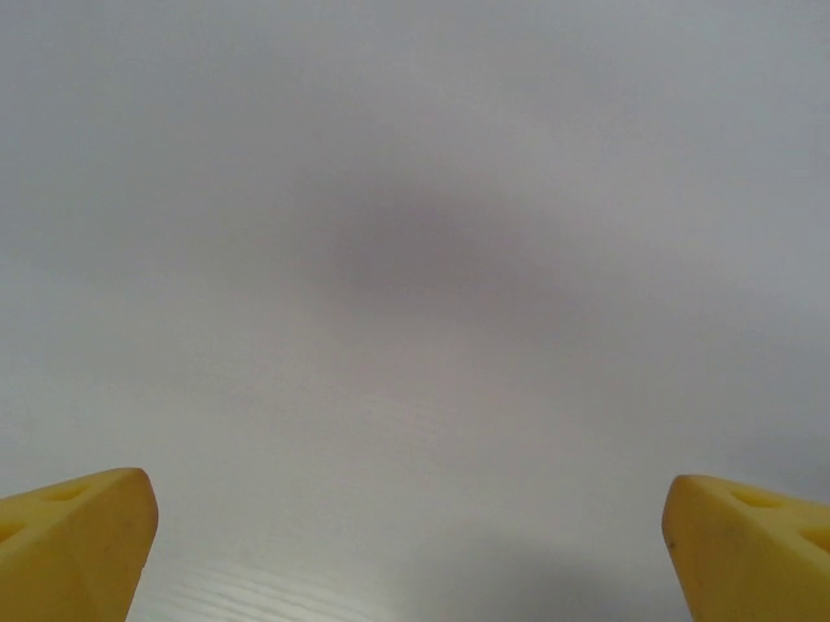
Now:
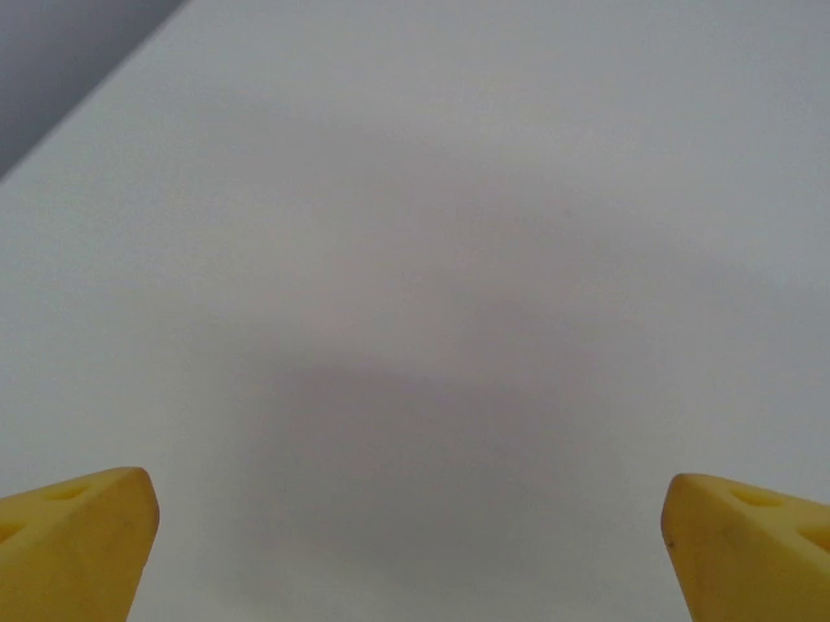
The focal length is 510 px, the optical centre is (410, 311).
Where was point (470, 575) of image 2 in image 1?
[112, 148]
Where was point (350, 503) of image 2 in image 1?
[21, 103]
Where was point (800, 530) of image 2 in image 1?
on the gripper
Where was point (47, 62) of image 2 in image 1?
out of view
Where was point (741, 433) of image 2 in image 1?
[320, 65]
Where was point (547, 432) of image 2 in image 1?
[178, 59]
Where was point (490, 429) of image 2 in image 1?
[134, 56]
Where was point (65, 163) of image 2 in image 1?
out of view
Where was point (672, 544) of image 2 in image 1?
on the gripper
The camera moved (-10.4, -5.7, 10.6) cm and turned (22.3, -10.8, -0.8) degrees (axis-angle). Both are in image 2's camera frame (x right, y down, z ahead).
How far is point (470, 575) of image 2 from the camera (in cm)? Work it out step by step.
Match in image 1: (112, 148)
Lens distortion: small
Corrected for the turn = (112, 148) rotated by (-22.3, 10.8, 0.8) degrees = (240, 354)
Parallax in x = 240 − 470 = -230 px
Pixels from centre = 240 − 410 = -170 px
Depth = (focal length × move right − pixels from centre × move ahead) / parallax = (510 × (-10.4) − (-170) × 10.6) / (-230) = (-5304 − (-1802)) / (-230) = -3502 / (-230) = 15.2 cm
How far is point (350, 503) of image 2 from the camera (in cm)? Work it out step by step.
Match in image 1: (21, 103)
Lens distortion: small
Corrected for the turn = (21, 103) rotated by (-22.3, 10.8, 0.8) degrees = (177, 319)
Parallax in y = 319 − 503 = -184 px
Pixels from centre = 319 − 311 = 8 px
Depth = (focal length × move down − pixels from centre × move ahead) / parallax = (510 × (-5.7) − 8 × 10.6) / (-184) = (-2907 − 84.8) / (-184) = -2991.8 / (-184) = 16.3 cm
